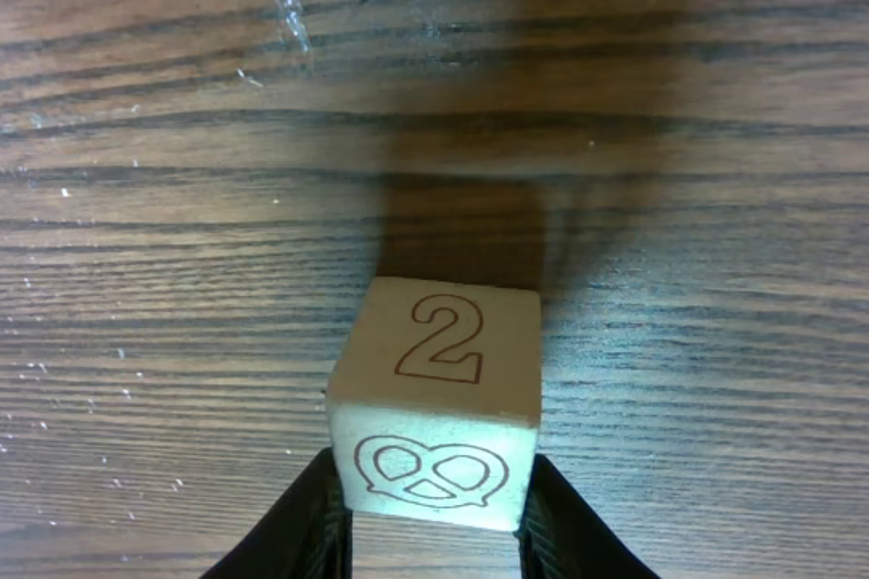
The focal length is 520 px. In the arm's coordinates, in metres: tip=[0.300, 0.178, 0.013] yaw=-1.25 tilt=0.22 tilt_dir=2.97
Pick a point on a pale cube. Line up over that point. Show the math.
Pale cube: pixel (440, 394)
Going straight down, the gripper lands at: (448, 479)
Offset right in the picture ≈ -0.001 m
Offset up in the picture ≈ 0.030 m
Picture right, in the arm's axes = (cos(yaw), sin(yaw)) = (cos(-1.25), sin(-1.25)) = (0.315, -0.949)
Picture up, in the arm's axes = (-sin(yaw), cos(yaw)) = (0.949, 0.315)
Move = offset right · picture right + offset up · picture up = -0.001 · (0.315, -0.949) + 0.030 · (0.949, 0.315) = (0.028, 0.010) m
Goal = tip + move = (0.300, 0.178) + (0.028, 0.010) = (0.328, 0.188) m
Length of the move = √(0.028² + 0.010²) = 0.030 m
Already lined up (within 0.02 m)? 0.030 ≥ 0.02, so no
